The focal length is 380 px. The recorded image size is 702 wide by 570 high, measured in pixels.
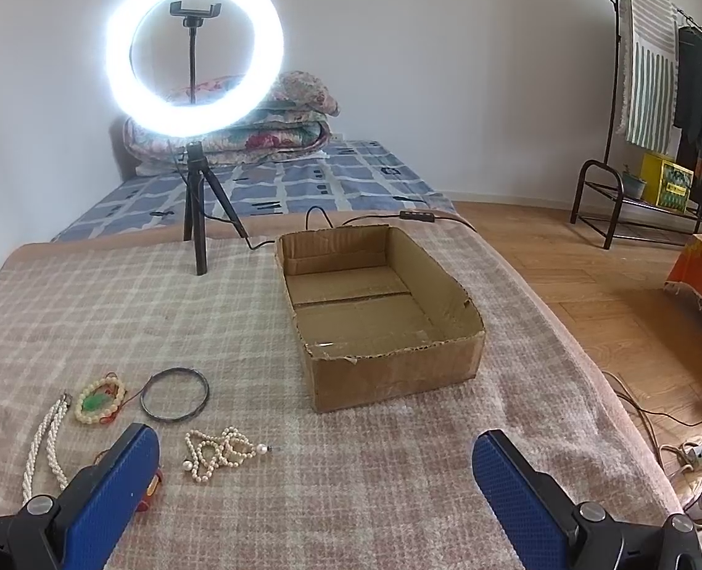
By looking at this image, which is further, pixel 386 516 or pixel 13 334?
pixel 13 334

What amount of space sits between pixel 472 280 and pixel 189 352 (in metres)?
0.385

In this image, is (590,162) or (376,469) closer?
(376,469)

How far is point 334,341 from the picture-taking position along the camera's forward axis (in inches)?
15.66

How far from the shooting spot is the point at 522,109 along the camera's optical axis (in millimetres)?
1724

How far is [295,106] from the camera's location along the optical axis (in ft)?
3.741

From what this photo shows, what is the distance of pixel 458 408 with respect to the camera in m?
0.328

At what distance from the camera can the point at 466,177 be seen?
189.9 centimetres

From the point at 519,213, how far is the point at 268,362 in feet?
6.075

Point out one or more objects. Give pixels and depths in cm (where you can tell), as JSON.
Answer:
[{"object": "clothes rack", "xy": [679, 91]}, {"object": "small pearl string", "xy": [222, 451]}, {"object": "empty cardboard box", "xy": [395, 362], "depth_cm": 30.1}]

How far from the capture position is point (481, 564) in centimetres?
20.0

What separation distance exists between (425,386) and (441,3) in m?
1.860

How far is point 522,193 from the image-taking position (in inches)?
77.53

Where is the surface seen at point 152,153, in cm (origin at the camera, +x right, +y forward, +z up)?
(-67.1, 112.9, 47.3)

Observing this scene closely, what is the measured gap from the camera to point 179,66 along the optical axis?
1403 millimetres

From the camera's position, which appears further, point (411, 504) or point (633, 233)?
point (633, 233)

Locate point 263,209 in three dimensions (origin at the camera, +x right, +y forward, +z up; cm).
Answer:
(-19.5, 82.8, 17.3)

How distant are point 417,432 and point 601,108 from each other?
2.348 meters
